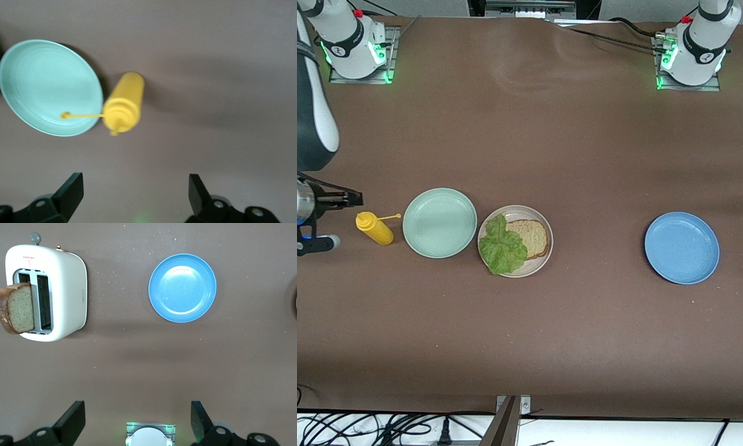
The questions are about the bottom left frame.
For the empty blue plate at [182, 288], what's the left/right correction for the gripper? Round it.
Answer:
4 in to the right
how much further does the gripper need to advance to be level with the empty blue plate at [182, 288]
Round it.
Answer:
approximately 16 in
Estimate the distance from the fingertips to the white toaster at [62, 293]. Round it.
Answer:
approximately 14 in
